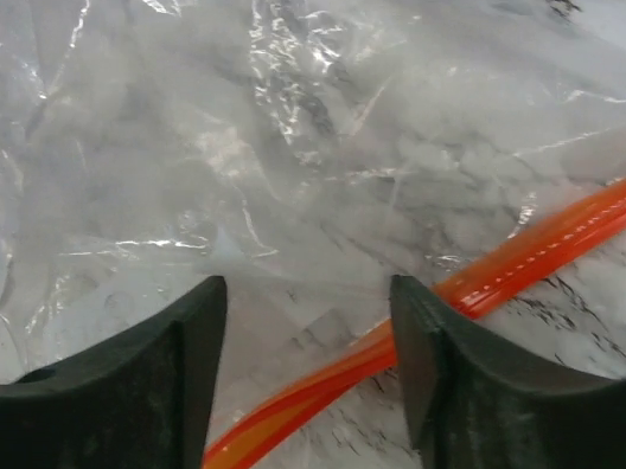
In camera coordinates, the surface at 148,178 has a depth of 0.227 m.
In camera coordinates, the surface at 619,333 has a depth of 0.140 m.
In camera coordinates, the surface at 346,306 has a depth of 0.180 m.
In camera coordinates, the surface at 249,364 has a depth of 0.198 m.
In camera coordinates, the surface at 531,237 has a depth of 0.151 m.
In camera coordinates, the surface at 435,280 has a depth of 0.165 m.
